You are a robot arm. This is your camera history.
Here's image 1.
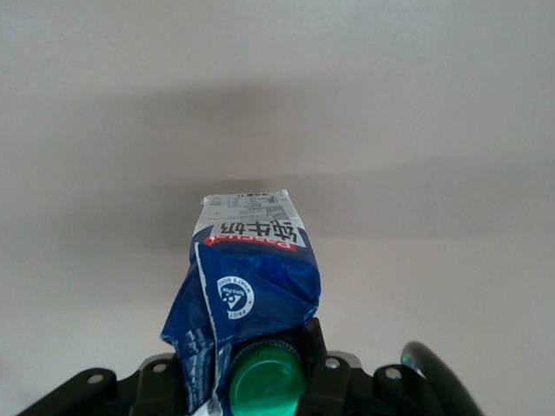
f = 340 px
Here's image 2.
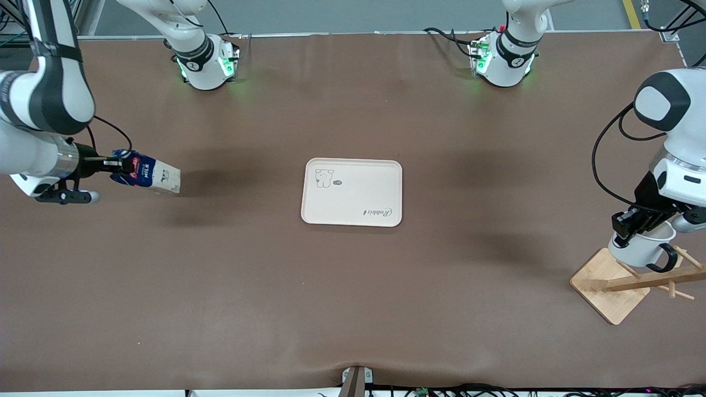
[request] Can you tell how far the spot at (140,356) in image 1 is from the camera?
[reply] 0.512 m
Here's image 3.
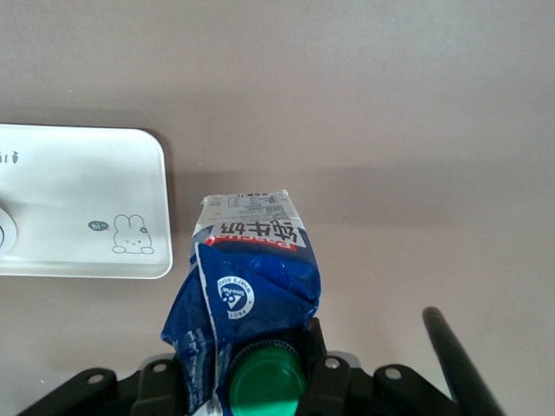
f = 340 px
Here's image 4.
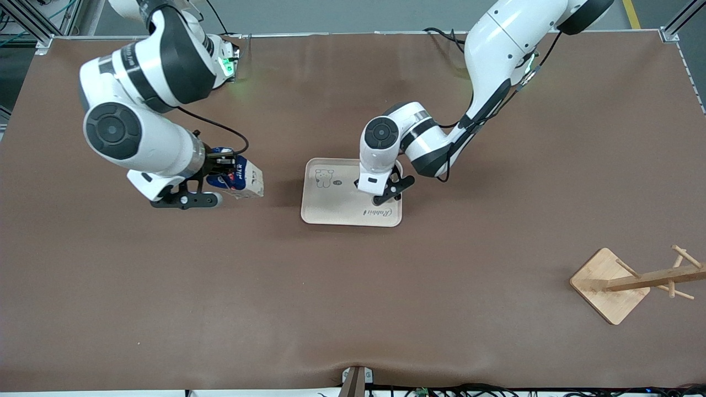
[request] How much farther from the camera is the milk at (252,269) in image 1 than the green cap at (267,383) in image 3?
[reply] 0.021 m
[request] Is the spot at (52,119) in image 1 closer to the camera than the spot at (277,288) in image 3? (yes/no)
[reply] no
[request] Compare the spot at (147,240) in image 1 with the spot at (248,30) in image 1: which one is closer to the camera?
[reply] the spot at (248,30) in image 1
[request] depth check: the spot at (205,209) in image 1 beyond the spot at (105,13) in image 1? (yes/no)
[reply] no
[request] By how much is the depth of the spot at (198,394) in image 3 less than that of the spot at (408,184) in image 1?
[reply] 0.255 m
